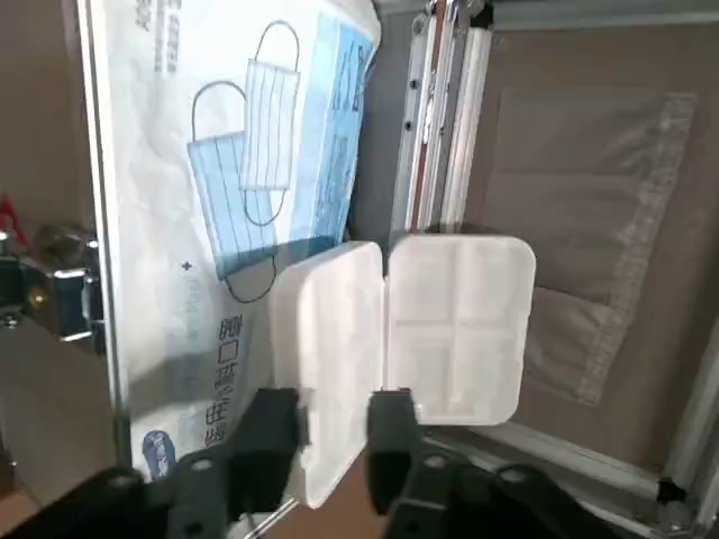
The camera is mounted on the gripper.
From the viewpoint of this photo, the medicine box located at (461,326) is 21.4cm away.
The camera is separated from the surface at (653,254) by 20.4cm.
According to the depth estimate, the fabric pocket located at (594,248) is 21.7cm from the camera.
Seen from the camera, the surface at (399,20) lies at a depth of 21.3cm.
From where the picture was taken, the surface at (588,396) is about 23.7cm away.
